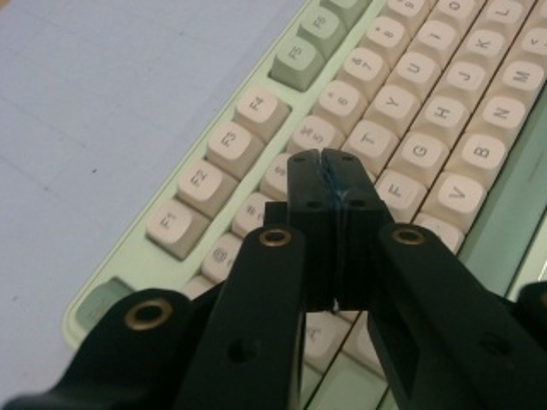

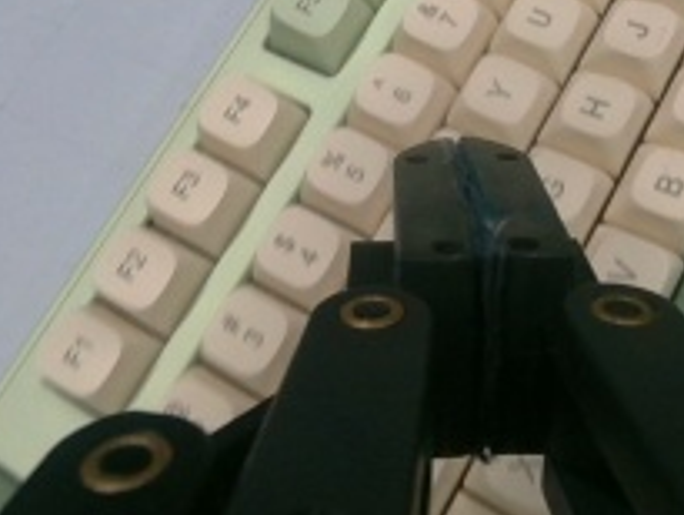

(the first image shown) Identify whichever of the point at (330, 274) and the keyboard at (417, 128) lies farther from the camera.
Looks like the keyboard at (417, 128).
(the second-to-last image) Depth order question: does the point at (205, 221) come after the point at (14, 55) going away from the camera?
no
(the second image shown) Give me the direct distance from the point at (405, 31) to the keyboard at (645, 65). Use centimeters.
Roughly 4.9 cm.
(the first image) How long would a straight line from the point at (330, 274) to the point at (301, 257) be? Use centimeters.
~2.0 cm
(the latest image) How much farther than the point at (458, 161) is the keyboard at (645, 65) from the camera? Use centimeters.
2.4 cm.
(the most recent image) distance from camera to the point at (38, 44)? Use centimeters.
Around 23.3 cm.
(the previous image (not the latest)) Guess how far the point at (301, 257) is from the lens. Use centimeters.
About 7.3 cm.
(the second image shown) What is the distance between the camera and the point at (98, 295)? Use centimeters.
Roughly 14.8 cm from the viewpoint.
